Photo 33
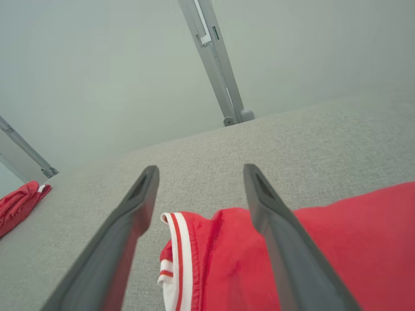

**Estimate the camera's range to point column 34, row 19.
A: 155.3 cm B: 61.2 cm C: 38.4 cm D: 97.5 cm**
B

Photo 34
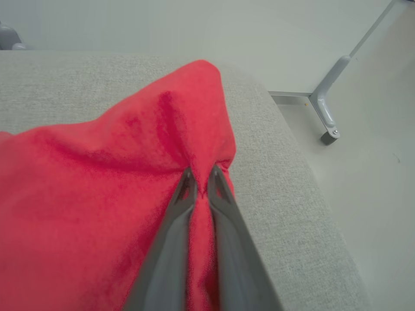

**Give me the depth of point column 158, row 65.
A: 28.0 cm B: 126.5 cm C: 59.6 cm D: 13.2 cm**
A

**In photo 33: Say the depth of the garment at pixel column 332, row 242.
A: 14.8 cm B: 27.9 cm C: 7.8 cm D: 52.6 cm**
A

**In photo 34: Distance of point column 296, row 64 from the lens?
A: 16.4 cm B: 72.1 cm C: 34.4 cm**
B

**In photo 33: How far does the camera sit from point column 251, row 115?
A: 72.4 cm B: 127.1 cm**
A

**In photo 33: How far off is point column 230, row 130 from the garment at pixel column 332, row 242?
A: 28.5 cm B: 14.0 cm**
A

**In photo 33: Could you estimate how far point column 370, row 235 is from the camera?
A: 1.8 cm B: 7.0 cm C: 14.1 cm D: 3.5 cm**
C

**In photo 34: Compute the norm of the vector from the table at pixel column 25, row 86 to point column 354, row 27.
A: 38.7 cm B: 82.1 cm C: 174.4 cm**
B

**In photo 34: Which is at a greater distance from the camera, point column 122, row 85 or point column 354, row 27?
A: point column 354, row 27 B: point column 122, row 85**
A

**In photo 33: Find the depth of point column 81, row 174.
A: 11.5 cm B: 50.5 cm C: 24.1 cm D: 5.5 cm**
B

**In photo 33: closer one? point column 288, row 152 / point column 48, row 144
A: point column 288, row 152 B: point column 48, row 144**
A

